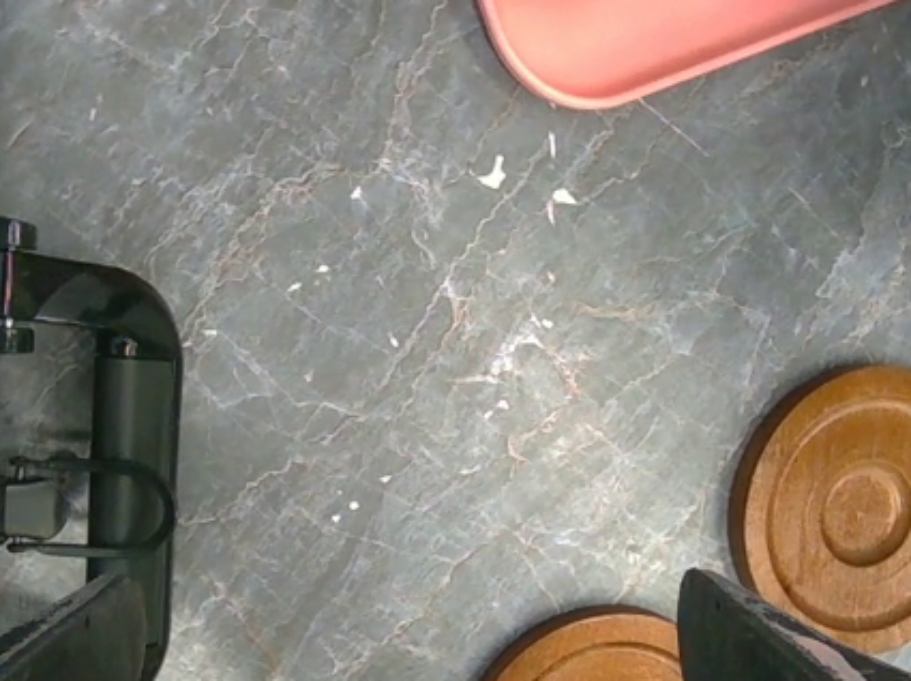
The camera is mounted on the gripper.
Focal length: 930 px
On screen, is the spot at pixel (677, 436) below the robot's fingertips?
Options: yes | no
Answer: no
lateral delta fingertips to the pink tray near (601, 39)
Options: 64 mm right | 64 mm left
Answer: 64 mm right
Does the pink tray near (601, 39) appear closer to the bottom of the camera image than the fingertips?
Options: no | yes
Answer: no
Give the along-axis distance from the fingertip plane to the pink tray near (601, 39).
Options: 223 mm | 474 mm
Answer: 223 mm
